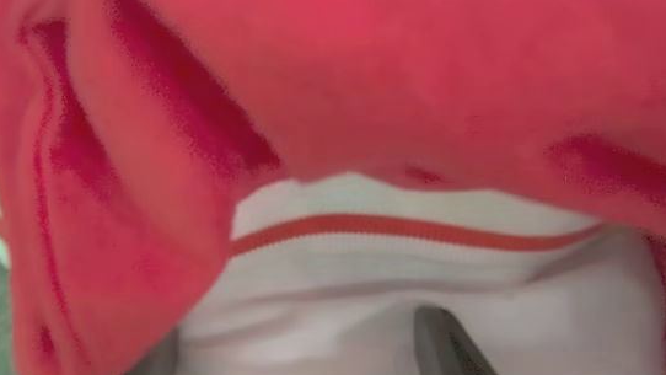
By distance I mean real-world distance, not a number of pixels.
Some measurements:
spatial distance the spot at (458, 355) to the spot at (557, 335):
1 inch
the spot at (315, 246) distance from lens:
4 inches
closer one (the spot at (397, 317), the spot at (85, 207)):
The spot at (85, 207)
